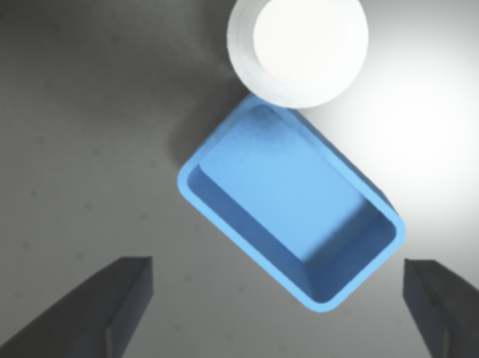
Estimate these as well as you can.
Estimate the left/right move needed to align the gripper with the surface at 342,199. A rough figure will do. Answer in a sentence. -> Relative to the jaws, the side-to-side position of the surface at 342,199 is 4 cm to the right.
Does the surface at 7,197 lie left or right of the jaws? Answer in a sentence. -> Measured against the claw, the surface at 7,197 lies left.
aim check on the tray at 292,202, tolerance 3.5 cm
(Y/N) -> Y
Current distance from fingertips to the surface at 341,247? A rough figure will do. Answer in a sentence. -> From the end effector fingertips to the surface at 341,247 it is 14 cm.
